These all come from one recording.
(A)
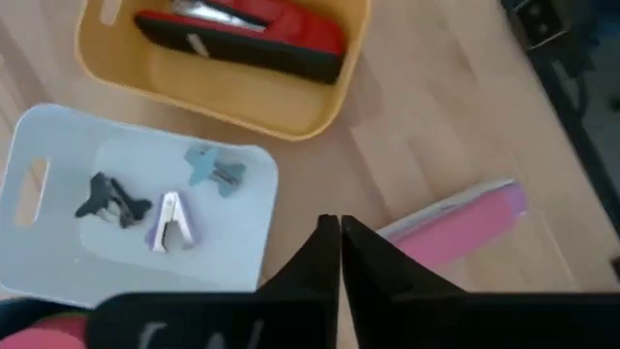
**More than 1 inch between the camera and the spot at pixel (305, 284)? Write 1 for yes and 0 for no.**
1

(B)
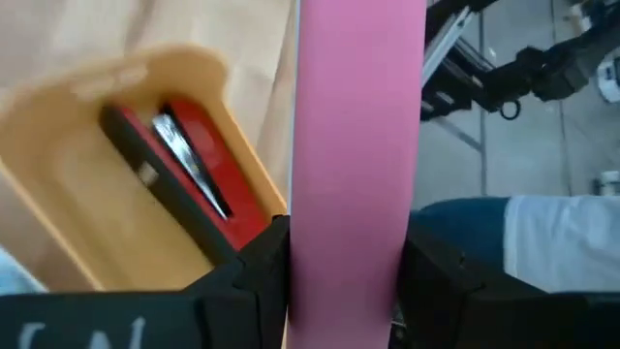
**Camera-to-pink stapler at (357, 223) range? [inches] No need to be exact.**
3

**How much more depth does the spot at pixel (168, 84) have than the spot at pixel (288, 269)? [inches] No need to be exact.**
6

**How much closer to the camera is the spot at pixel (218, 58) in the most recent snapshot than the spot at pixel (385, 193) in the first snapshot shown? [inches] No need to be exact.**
3

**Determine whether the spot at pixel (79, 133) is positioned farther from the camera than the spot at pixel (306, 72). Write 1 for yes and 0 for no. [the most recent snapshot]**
1

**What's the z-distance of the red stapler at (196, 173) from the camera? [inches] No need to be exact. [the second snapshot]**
10

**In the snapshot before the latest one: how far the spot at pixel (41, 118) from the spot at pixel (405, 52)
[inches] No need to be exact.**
13

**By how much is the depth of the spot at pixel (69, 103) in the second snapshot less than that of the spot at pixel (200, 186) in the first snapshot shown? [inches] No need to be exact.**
4

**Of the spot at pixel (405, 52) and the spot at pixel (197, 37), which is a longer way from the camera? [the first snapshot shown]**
spot at pixel (405, 52)

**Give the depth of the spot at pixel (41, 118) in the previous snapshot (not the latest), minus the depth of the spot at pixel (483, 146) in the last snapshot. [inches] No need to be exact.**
-81

